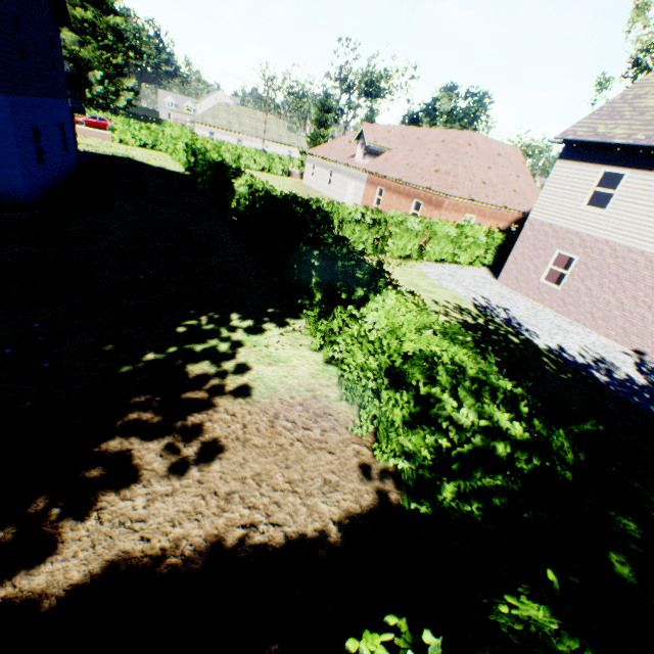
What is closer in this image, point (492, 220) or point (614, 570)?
point (614, 570)

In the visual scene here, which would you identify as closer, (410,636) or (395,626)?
(410,636)

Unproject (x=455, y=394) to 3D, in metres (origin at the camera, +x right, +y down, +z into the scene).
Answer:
(1.56, 0.83, 3.97)

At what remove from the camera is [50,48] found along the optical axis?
15.8 metres

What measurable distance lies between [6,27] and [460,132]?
26612 mm

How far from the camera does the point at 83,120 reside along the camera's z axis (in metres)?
41.4

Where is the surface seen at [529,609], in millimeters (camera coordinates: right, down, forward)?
(1142, 1591, 1842)

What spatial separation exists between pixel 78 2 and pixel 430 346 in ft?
308

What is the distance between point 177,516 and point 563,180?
19.0 metres

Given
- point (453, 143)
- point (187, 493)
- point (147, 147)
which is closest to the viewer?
point (187, 493)

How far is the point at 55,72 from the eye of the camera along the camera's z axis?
1614 cm

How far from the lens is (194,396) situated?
5.71 meters

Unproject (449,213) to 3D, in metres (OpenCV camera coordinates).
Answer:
(8.08, -7.53, 21.62)

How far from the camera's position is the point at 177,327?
7445 millimetres

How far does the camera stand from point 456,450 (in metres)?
3.35

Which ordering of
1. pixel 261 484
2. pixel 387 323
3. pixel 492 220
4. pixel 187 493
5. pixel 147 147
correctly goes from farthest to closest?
pixel 147 147, pixel 492 220, pixel 387 323, pixel 261 484, pixel 187 493

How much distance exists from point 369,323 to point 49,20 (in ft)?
71.8

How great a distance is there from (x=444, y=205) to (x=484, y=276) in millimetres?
5791

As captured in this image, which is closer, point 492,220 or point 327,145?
point 492,220

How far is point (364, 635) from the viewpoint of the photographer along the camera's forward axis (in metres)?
1.78

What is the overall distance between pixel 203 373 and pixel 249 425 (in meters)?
1.58

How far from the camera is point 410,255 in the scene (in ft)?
59.7

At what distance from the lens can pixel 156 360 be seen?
633 centimetres
